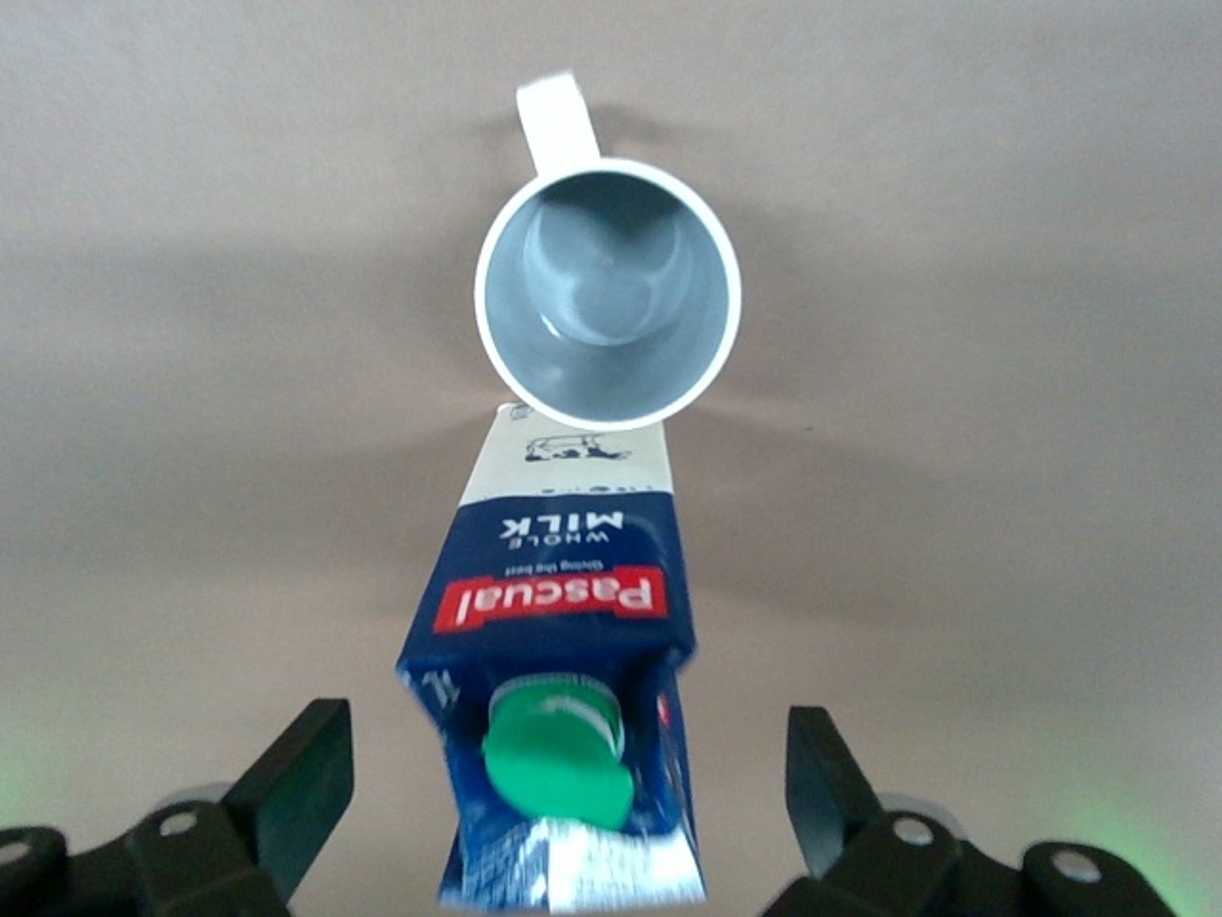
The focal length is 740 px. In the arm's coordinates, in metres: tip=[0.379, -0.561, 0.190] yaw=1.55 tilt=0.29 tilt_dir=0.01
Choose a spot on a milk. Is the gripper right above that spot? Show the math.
Milk: pixel (554, 597)
Spot straight below the gripper: (570, 746)
Error right in the picture ≈ -0.003 m
Error up in the picture ≈ 0.029 m
Picture right, in the arm's axes = (cos(yaw), sin(yaw)) = (cos(1.55), sin(1.55)) = (0.021, 1.000)
Picture up, in the arm's axes = (-sin(yaw), cos(yaw)) = (-1.000, 0.021)
Move = error right * picture right + error up * picture up = -0.003 * (0.021, 1.000) + 0.029 * (-1.000, 0.021) = (-0.029, -0.002) m
Target = tip + move = (0.379, -0.561) + (-0.029, -0.002) = (0.350, -0.563) m
Length of the move = sqrt((-0.029)^2 + (-0.002)^2) = 0.029 m
Lined up (within 0.02 m)? 0.029 >= 0.02, so no
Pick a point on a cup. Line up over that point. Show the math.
Cup: pixel (608, 287)
Spot straight below the gripper: (570, 746)
Error right in the picture ≈ 0.010 m
Error up in the picture ≈ 0.072 m
Picture right, in the arm's axes = (cos(yaw), sin(yaw)) = (cos(1.55), sin(1.55)) = (0.021, 1.000)
Picture up, in the arm's axes = (-sin(yaw), cos(yaw)) = (-1.000, 0.021)
Move = error right * picture right + error up * picture up = 0.010 * (0.021, 1.000) + 0.072 * (-1.000, 0.021) = (-0.072, 0.012) m
Target = tip + move = (0.379, -0.561) + (-0.072, 0.012) = (0.307, -0.549) m
Length of the move = sqrt((-0.072)^2 + 0.012^2) = 0.073 m
Already lined up (within 0.02 m)? 0.073 >= 0.02, so no
